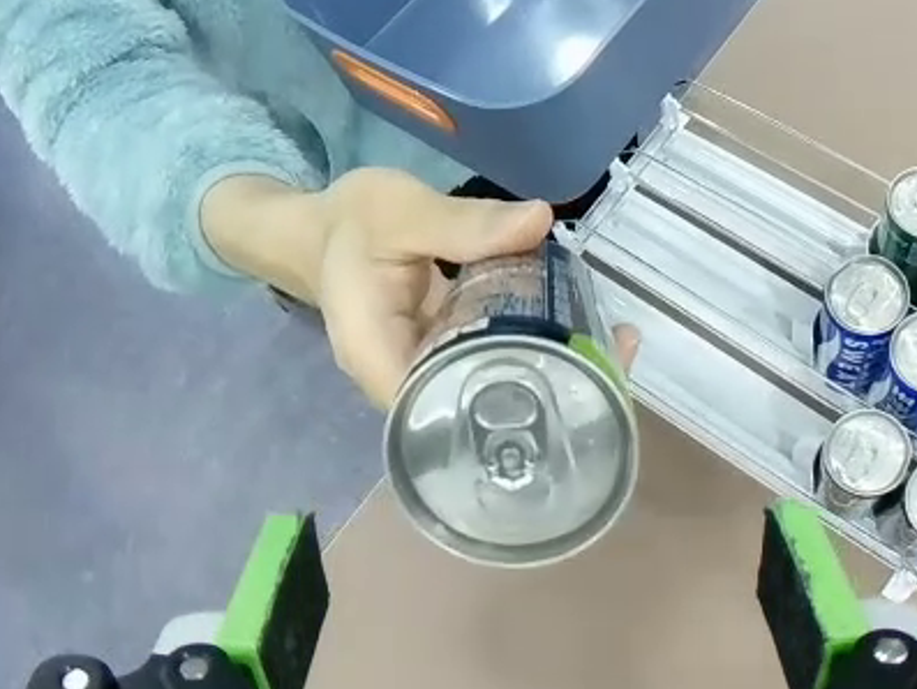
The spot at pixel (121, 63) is 35.0 centimeters above the table.
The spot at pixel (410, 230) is 35.6 centimeters above the table.
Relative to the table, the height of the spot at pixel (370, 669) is 0.0 centimeters.
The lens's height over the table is 60.9 centimeters.
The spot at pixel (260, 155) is 33.5 centimeters above the table.
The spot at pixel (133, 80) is 35.0 centimeters above the table.
